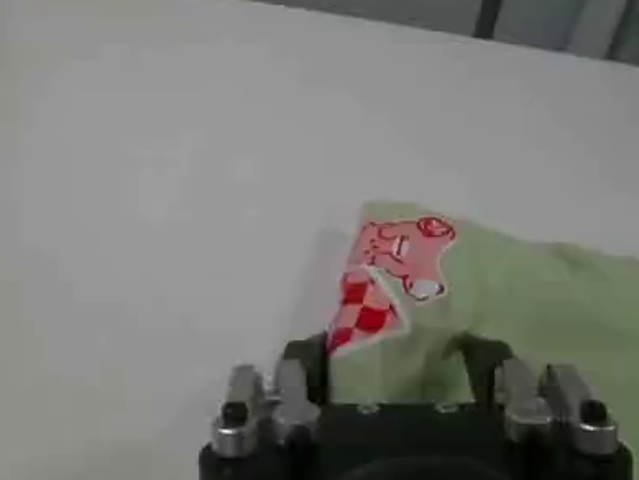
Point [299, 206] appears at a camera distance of 31.2 centimetres.
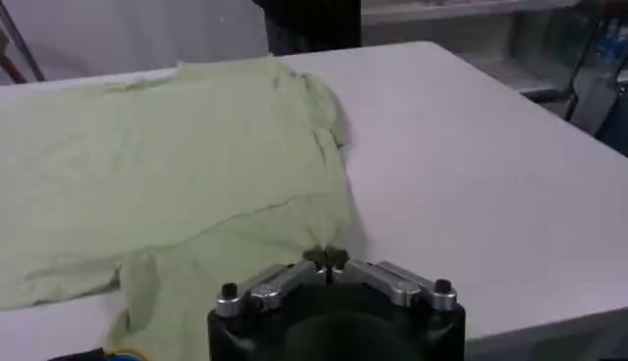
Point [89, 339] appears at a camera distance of 21.9 centimetres.
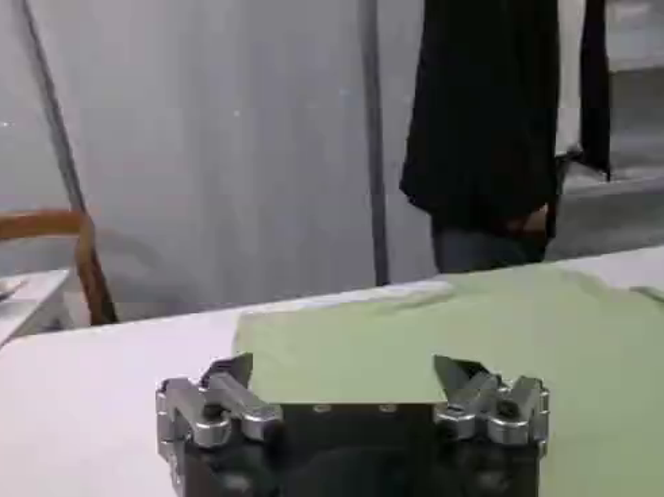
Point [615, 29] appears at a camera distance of 167.6 centimetres.
